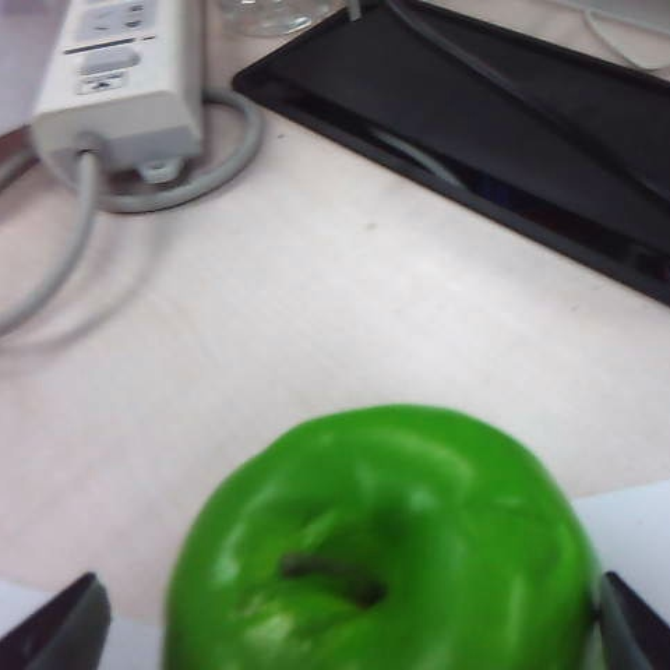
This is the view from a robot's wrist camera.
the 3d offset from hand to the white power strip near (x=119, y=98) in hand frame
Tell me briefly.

Roughly 10.2cm left, 3.2cm up and 18.3cm forward.

